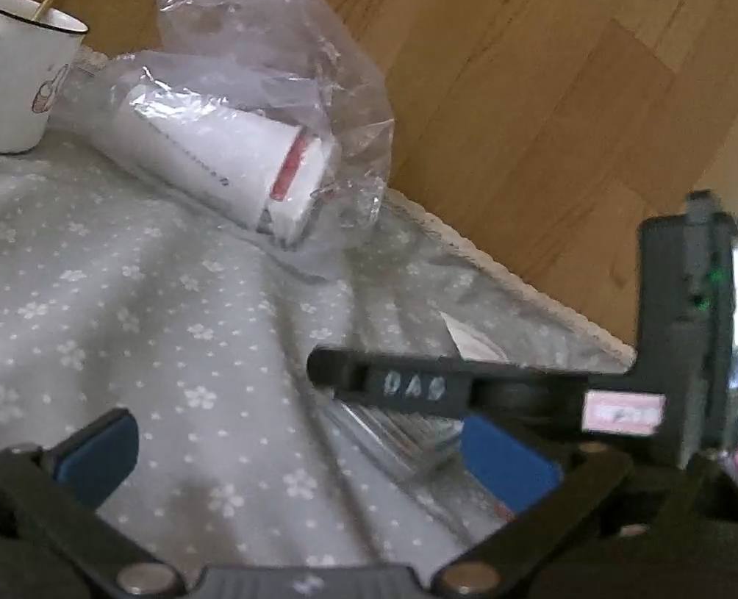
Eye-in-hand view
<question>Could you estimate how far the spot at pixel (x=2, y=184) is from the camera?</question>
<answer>23.0 centimetres</answer>
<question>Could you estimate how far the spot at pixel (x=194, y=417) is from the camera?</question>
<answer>19.3 centimetres</answer>
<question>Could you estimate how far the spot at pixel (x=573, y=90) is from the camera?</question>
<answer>44.1 centimetres</answer>
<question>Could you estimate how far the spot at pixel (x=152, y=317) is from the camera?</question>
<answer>22.6 centimetres</answer>
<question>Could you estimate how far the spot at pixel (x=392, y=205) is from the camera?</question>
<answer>48.2 centimetres</answer>
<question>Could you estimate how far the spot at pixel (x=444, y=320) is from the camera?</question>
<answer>44.3 centimetres</answer>
